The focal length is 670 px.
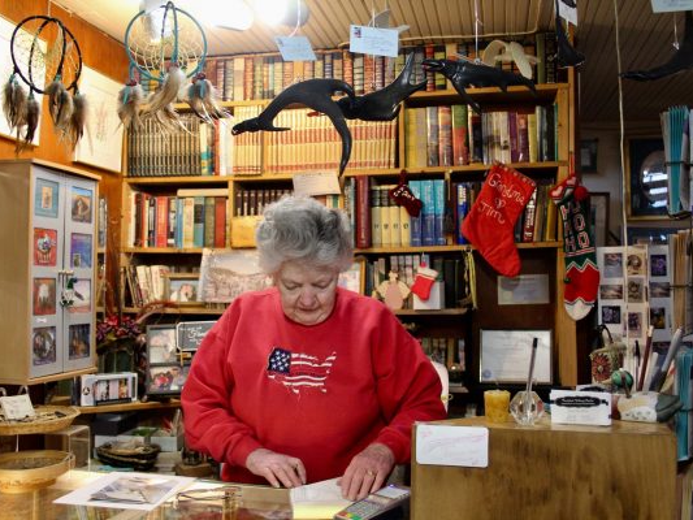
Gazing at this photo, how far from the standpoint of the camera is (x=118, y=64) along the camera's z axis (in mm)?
4034

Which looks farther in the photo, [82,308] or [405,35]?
[405,35]

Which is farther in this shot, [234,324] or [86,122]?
[86,122]

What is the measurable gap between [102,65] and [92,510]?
3.08 m

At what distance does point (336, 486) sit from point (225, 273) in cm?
261

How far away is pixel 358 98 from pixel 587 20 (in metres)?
1.88

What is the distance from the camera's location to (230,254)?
3974mm

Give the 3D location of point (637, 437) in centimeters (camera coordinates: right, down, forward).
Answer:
(48, 29, 111)

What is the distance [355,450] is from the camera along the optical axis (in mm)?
1793

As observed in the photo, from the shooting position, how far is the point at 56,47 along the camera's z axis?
2828 millimetres

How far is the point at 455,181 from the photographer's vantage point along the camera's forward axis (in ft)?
13.3

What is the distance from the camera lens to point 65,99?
257cm

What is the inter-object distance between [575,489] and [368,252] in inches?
108

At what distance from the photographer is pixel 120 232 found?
13.4ft

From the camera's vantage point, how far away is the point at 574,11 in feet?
6.77

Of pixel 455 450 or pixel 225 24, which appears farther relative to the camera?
pixel 225 24

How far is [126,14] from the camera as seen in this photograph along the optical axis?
3.61 m

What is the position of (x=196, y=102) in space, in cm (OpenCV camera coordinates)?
(-60, -64, 272)

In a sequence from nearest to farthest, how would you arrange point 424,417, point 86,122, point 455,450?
point 455,450, point 424,417, point 86,122

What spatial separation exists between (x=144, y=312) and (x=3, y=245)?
129 centimetres

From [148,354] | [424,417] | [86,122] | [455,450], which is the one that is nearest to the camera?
[455,450]

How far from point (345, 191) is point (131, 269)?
4.56ft

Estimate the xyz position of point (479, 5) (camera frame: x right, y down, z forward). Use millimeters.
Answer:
(685, -1314, 3483)
